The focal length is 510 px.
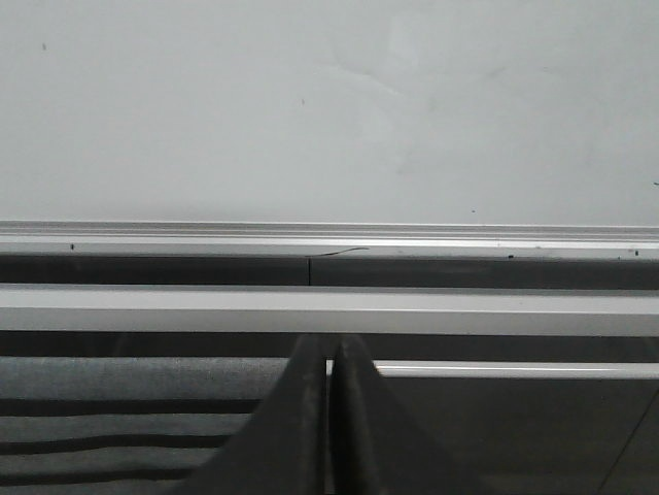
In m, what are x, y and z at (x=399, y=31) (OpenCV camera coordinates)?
(0.026, -0.075, 0.197)

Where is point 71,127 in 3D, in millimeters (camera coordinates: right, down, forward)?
(-110, -42, 218)

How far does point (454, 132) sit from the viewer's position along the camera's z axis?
218 mm

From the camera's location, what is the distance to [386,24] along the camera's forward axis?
0.639ft

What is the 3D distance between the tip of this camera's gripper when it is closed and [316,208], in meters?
0.13

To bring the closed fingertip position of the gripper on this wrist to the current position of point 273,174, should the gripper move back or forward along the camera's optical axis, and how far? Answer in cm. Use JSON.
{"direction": "forward", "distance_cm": 11.4}

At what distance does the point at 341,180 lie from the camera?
0.760 ft

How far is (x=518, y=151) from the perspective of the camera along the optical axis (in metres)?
0.22

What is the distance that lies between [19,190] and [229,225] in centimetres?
9.6

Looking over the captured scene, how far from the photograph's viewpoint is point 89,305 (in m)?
0.27

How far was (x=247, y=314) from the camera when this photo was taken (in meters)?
0.27

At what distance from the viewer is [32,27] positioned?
0.643ft

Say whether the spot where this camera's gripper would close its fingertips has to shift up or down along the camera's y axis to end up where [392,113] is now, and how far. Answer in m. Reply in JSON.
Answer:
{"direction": "up", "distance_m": 0.080}

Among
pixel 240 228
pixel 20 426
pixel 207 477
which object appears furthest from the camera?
pixel 20 426

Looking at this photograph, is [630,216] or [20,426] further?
[20,426]

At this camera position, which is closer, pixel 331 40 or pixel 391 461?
pixel 391 461

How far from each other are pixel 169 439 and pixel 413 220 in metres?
0.22

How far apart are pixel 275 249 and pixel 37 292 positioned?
0.13 m

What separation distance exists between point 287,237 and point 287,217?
0.036 feet

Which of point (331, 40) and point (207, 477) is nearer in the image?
point (207, 477)

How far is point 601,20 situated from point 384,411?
179 millimetres

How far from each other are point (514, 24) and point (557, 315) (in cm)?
16.0

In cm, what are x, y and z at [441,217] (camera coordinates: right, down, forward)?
(5.3, -0.5, 24.3)

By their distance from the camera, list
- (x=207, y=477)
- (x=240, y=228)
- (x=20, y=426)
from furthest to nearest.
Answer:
1. (x=20, y=426)
2. (x=240, y=228)
3. (x=207, y=477)

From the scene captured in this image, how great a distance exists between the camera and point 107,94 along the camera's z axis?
210 mm

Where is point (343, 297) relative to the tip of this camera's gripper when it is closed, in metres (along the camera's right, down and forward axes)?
(0.007, 0.005, 0.154)

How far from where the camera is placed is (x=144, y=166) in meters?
0.23
